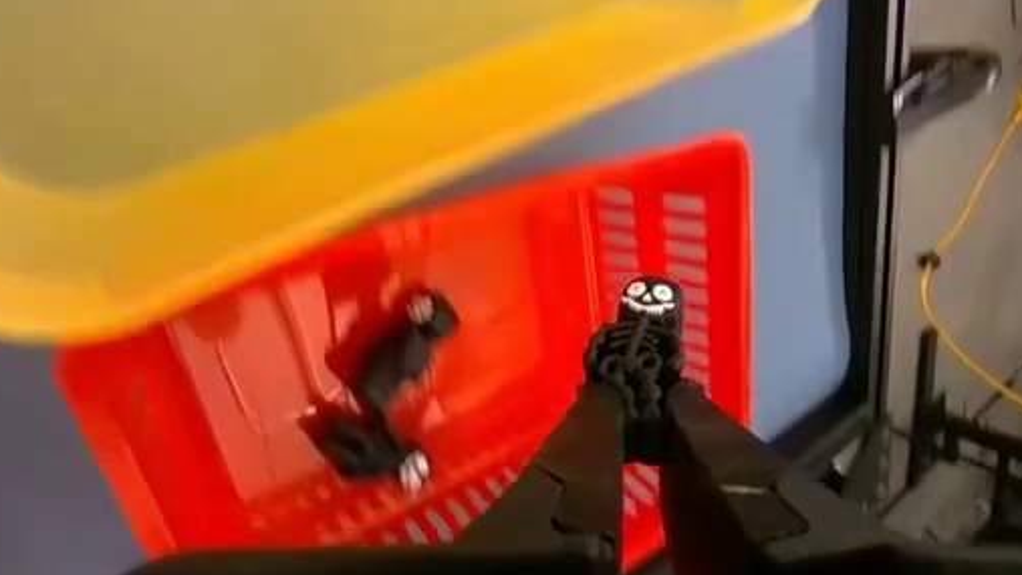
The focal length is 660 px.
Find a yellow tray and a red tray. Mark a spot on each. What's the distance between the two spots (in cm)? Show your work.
Yellow tray: at (204, 101), depth ≈ 14.1 cm
Red tray: at (190, 392), depth ≈ 15.4 cm
Gap across the image ≈ 6.5 cm
Depth gap = 15.4 − 14.1 = 1.3 cm
Total distance = √(gap across the image² + depth gap²) = √(6.5² + 1.3²) = 6.6 cm
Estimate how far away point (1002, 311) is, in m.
2.88
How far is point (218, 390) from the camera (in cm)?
15.9
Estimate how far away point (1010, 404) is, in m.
3.22
